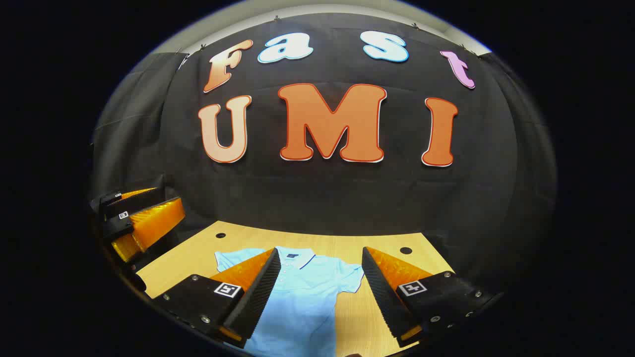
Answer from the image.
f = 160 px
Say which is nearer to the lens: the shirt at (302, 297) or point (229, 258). the shirt at (302, 297)
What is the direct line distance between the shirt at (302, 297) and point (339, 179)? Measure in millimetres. ~456 millimetres
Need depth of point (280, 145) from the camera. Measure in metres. ~0.546 metres
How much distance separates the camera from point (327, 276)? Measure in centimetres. ~40.1 centimetres
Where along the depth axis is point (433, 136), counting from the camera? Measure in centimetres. ~45.4 centimetres
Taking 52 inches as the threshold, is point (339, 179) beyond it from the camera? no
